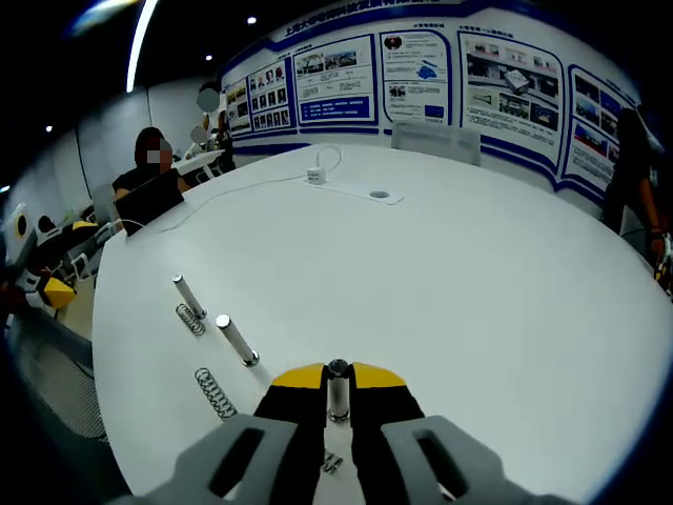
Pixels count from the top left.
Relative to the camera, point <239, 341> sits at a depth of 0.150 m.
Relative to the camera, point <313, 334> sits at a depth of 0.195 m.
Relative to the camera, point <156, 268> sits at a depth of 0.289 m.
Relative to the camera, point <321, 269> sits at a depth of 0.266 m.
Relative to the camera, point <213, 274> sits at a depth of 0.271 m.
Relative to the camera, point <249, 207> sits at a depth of 0.443 m.
